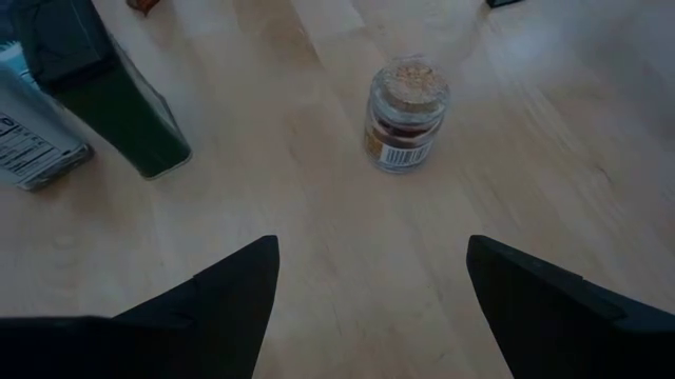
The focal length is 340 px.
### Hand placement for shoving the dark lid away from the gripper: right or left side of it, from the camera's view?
right

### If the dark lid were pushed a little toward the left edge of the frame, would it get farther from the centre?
yes

